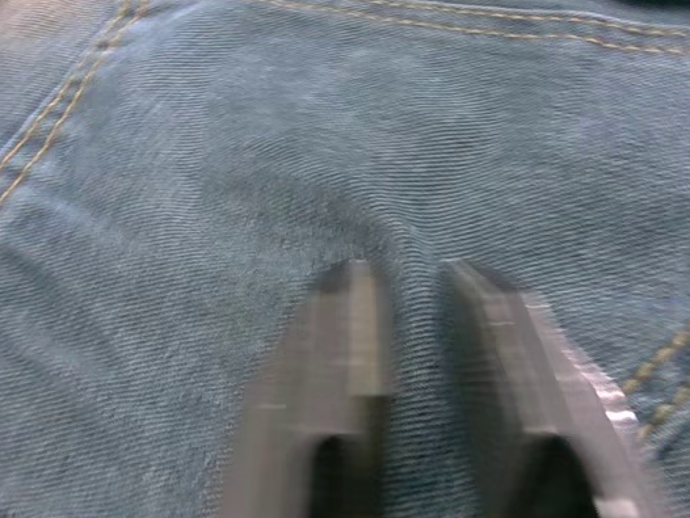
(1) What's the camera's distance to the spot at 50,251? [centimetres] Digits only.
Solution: 11.6
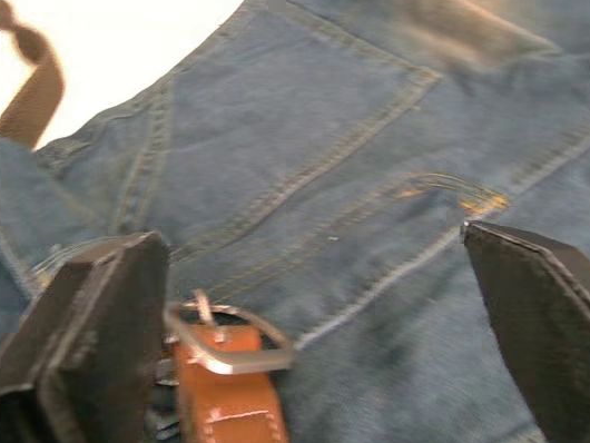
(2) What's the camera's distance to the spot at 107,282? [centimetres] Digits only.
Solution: 6.8
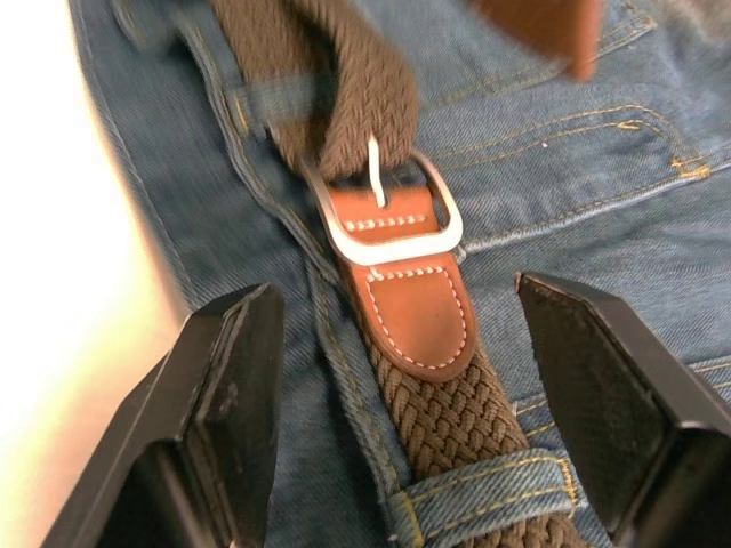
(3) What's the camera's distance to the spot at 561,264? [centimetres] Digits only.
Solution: 16.3
